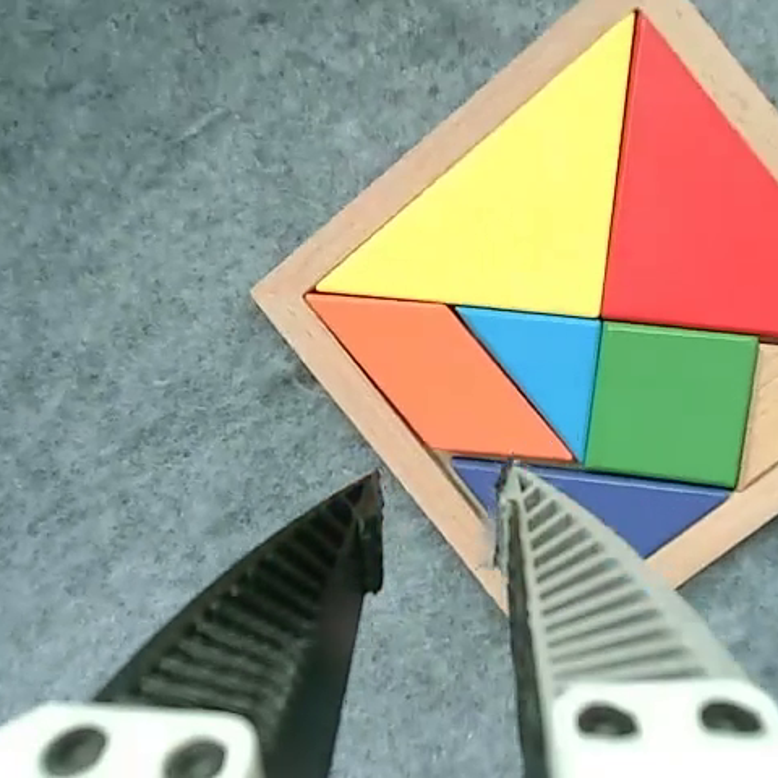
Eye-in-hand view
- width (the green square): 3.5 cm.
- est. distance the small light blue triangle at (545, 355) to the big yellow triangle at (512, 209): 3.5 cm.
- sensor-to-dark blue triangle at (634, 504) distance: 17.3 cm.
